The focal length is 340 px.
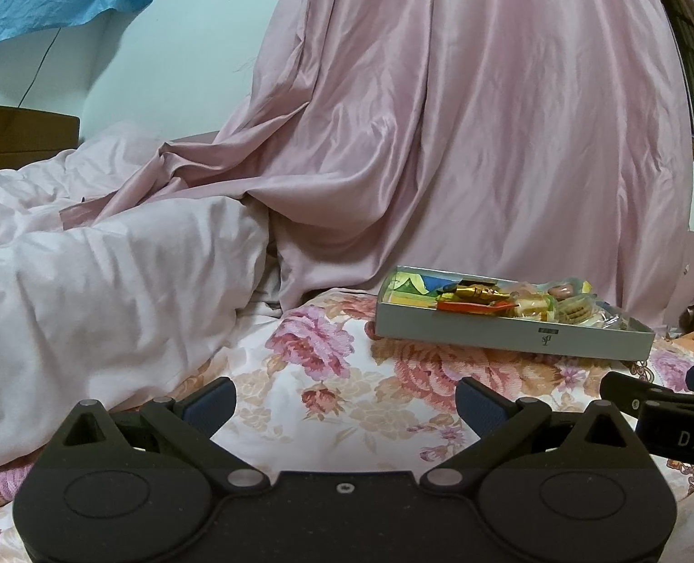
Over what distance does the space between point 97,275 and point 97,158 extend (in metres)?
0.51

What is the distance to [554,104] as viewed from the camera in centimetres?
53.6

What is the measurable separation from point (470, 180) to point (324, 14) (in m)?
0.46

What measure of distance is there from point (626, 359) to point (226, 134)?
710 millimetres

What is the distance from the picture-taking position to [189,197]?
0.38 meters

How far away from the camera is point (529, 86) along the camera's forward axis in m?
0.56

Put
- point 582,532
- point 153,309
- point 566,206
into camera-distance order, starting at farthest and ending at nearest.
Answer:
point 566,206 → point 153,309 → point 582,532

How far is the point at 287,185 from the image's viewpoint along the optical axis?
17.01 inches

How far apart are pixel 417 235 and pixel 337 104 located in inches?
12.10

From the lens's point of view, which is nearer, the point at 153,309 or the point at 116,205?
the point at 153,309

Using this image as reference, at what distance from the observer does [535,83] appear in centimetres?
55.3

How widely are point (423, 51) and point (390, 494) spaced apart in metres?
0.73

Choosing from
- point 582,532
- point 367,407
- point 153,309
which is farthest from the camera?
point 367,407

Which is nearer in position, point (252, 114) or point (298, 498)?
point (298, 498)

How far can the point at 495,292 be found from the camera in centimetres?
34.2

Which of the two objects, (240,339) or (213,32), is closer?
(240,339)

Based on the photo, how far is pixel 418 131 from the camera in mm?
562

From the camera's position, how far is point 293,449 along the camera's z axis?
0.810ft

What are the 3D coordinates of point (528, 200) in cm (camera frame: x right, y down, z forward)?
(36.1, -16.4, 59.5)

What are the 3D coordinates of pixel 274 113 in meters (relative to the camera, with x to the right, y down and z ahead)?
(-0.124, -0.293, 0.531)

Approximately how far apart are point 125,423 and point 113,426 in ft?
0.04

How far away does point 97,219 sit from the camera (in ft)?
1.08

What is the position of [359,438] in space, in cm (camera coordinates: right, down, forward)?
(1.1, 13.5, 27.0)
